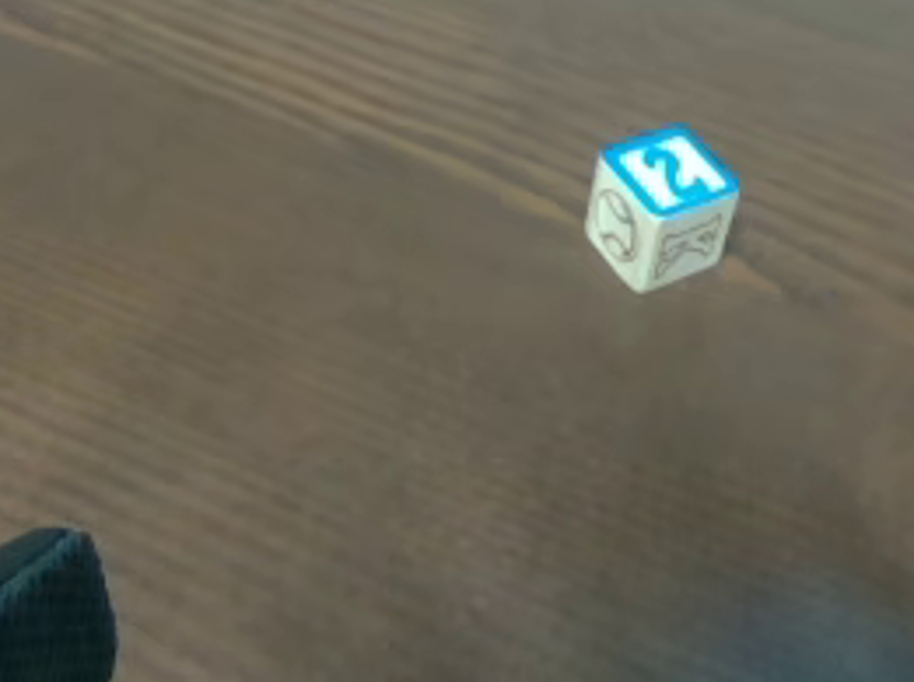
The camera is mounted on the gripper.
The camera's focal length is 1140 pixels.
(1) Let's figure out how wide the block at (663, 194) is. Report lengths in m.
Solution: Close to 0.043 meters.
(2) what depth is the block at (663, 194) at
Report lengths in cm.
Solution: The block at (663, 194) sits about 30.3 centimeters away.
